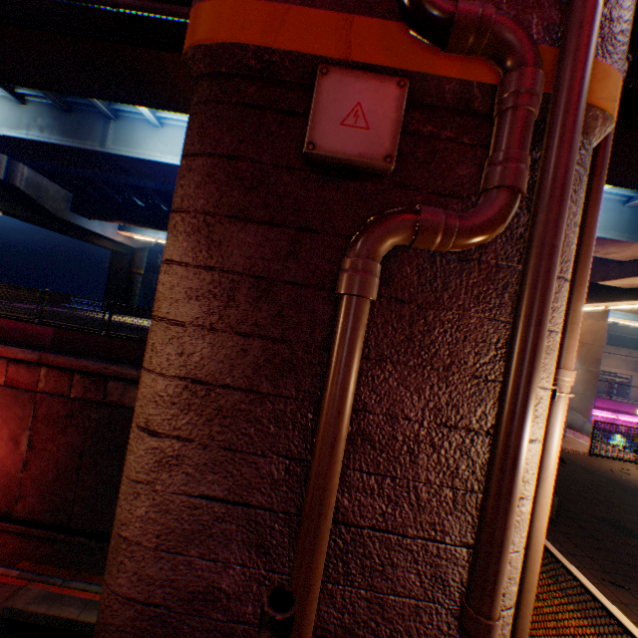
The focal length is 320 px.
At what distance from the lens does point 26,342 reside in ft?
38.1

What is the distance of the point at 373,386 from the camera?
2230mm

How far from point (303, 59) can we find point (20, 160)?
26852mm

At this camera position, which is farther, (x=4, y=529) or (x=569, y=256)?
(x=4, y=529)

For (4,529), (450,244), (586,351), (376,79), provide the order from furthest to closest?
(586,351) → (4,529) → (376,79) → (450,244)

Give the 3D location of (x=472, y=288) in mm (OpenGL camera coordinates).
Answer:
(1069, 212, -2229)

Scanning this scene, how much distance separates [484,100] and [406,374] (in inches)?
78.0

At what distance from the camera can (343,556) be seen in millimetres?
2221

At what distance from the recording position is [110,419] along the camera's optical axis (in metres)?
11.4

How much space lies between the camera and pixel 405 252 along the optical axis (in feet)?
7.34

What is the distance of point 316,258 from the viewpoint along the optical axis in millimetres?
2248

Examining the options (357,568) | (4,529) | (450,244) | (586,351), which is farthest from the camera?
(586,351)

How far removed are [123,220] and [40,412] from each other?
16935 mm

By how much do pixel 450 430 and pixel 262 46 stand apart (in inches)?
117

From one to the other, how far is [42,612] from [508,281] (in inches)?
539

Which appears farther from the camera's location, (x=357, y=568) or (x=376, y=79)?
(x=357, y=568)

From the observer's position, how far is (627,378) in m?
44.1

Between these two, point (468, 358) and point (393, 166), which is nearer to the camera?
point (393, 166)

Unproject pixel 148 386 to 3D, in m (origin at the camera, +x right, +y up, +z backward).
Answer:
(-1.24, -0.49, -2.32)

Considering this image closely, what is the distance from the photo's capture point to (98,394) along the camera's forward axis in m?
11.4

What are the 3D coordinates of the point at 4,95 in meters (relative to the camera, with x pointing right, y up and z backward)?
(-11.87, 8.45, -12.04)

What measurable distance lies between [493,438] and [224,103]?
289 centimetres

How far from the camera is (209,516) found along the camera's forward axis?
7.34 ft
